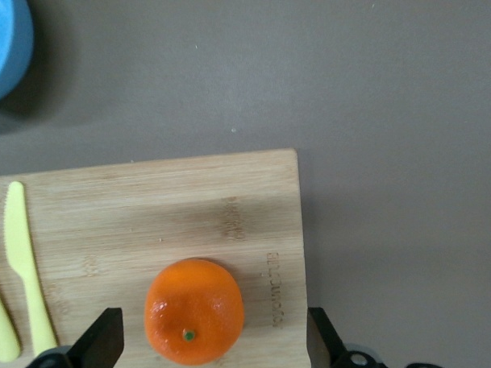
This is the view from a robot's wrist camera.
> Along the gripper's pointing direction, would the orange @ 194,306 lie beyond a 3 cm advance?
yes
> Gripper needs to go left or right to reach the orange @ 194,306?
left
